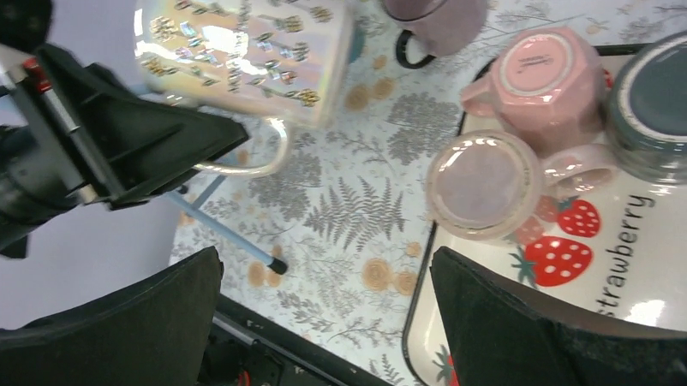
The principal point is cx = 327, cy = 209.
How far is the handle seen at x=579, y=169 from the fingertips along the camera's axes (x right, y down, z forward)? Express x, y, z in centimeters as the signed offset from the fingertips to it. (17.5, -4.6, 10.4)
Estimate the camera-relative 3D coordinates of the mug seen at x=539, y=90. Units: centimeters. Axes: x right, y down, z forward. (15.0, -8.5, 26.0)
